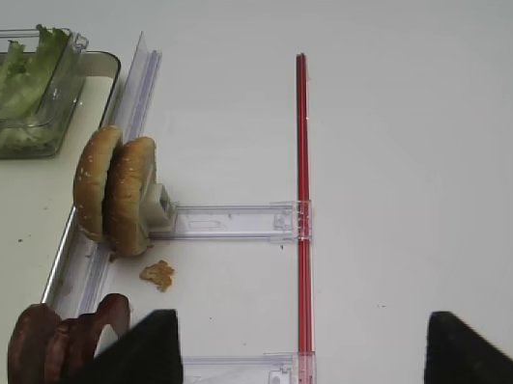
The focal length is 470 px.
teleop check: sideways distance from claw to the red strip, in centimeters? right: 0.2
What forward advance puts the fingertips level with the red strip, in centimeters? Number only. 20.9
